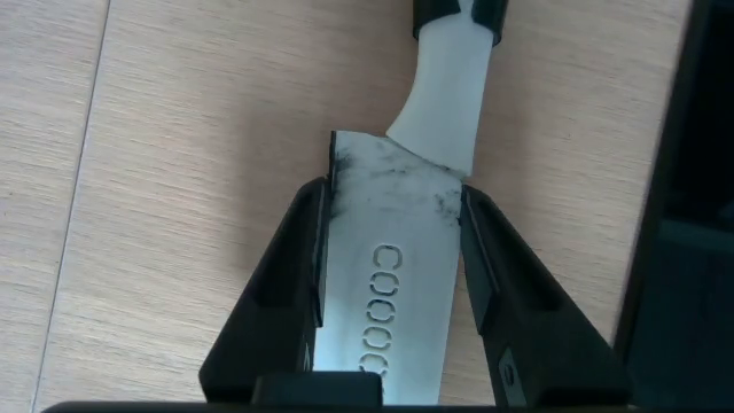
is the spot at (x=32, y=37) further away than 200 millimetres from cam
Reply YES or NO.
NO.

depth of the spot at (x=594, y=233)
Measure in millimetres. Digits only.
155

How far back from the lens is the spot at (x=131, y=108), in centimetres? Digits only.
14.3

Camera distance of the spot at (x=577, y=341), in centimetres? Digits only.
7.4

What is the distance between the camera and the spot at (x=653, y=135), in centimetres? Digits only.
15.3

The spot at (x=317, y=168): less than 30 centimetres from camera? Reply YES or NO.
YES.

